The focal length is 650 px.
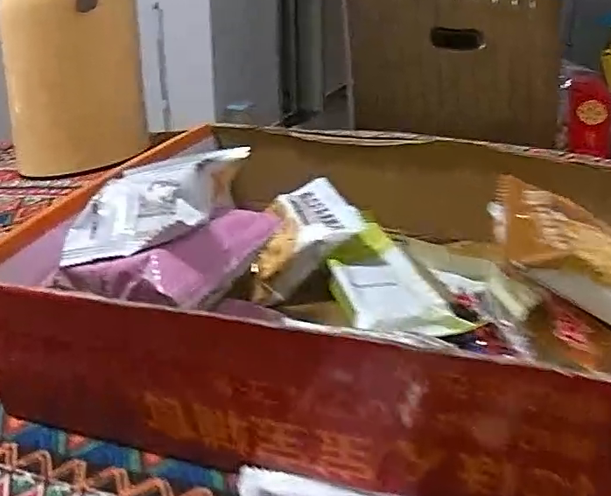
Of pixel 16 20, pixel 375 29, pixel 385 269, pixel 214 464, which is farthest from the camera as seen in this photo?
pixel 375 29

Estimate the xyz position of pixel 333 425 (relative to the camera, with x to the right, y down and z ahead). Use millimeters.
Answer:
(9, 54, 195)

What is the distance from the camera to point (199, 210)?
9.90 inches

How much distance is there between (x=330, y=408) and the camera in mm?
192

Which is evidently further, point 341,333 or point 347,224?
point 347,224

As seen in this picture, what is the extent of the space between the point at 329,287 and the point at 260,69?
123.64 inches

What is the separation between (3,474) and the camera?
8.94 inches

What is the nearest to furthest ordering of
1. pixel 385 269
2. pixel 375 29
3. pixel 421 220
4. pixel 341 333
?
pixel 341 333
pixel 385 269
pixel 421 220
pixel 375 29

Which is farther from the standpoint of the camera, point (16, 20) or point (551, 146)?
point (551, 146)

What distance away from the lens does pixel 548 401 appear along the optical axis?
0.538ft

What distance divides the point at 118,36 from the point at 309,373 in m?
0.494

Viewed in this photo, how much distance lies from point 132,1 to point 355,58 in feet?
1.901

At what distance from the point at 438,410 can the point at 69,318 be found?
12.8 centimetres

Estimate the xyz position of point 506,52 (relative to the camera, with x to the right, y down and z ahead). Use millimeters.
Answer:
(344, -360, 1090)

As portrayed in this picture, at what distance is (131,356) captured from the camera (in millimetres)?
213

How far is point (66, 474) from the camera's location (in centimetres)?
22.8

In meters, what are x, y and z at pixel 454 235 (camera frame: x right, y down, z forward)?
(0.091, -0.009, 0.395)

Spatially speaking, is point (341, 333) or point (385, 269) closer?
point (341, 333)

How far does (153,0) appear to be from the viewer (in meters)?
2.716

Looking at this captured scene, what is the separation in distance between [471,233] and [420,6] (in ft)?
2.722

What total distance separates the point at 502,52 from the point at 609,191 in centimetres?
82.6

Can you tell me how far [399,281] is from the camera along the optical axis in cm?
30.9

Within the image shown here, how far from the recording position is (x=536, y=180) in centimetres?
36.2
